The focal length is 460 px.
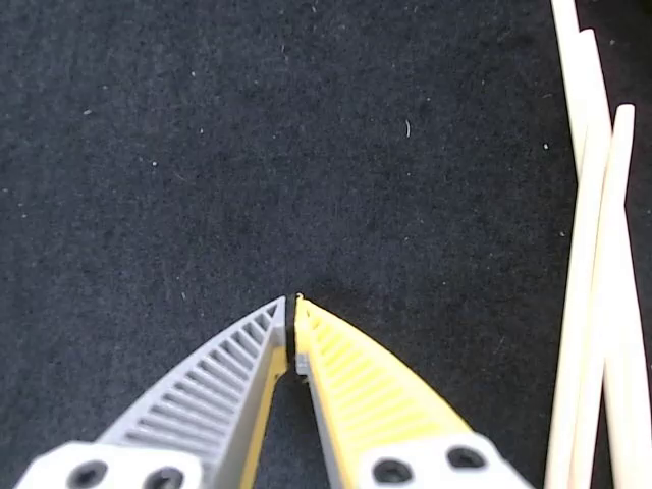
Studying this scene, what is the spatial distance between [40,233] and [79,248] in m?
0.012

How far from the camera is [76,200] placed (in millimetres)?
135

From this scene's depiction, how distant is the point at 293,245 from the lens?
136 mm

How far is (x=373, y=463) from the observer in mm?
73

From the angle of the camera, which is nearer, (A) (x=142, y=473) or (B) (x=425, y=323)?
(A) (x=142, y=473)

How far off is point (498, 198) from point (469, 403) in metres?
0.061

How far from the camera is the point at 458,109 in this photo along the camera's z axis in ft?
0.469

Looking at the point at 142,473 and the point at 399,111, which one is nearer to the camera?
the point at 142,473

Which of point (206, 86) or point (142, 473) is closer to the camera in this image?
point (142, 473)

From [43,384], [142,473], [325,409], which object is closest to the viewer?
[142,473]

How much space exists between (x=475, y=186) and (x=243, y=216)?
0.071 meters

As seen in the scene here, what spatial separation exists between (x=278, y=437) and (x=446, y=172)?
0.302ft

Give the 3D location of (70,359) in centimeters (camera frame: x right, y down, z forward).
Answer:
(-7.2, 3.3, 13.0)

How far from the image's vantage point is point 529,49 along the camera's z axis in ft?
0.478

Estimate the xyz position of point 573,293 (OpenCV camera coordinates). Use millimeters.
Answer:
(71, 14, 132)

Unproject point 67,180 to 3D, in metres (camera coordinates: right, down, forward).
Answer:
(-0.076, -0.018, 0.136)

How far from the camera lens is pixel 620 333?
132 mm

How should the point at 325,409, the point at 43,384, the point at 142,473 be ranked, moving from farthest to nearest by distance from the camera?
the point at 43,384
the point at 325,409
the point at 142,473

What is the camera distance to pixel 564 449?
128 mm

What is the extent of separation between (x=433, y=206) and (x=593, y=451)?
0.275ft

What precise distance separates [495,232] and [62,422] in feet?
0.445

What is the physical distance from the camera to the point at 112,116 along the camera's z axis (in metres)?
0.139

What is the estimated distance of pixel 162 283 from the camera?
134 mm
